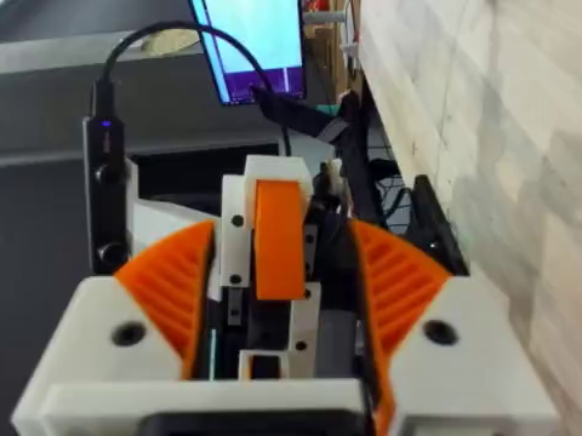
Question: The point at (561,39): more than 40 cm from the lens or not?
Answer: No

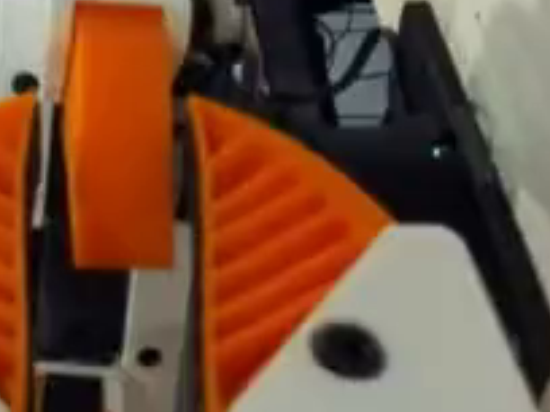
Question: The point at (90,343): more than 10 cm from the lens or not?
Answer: Yes

